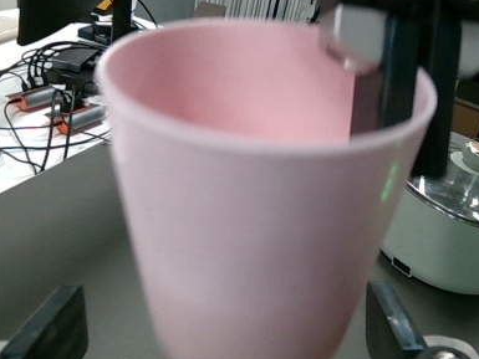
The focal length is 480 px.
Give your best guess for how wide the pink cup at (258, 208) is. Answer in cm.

I'd put it at 7.4 cm.

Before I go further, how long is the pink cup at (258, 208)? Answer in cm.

close to 11.2 cm

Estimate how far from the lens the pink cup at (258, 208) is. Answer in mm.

Looks like 107 mm.

